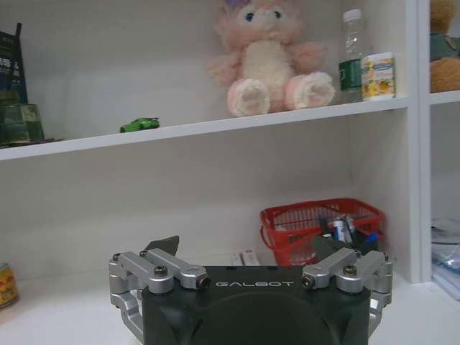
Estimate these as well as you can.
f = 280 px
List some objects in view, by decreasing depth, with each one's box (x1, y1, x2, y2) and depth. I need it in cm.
- clear plastic bag: [432, 219, 460, 275], 62.8 cm
- red plastic basket: [260, 198, 385, 266], 58.5 cm
- brown teddy bear: [431, 0, 460, 93], 56.6 cm
- clear plastic bottle: [339, 9, 370, 103], 54.9 cm
- pink plush toy: [208, 0, 335, 116], 54.8 cm
- green toy car: [120, 118, 160, 133], 51.3 cm
- yellow can: [362, 52, 395, 101], 49.3 cm

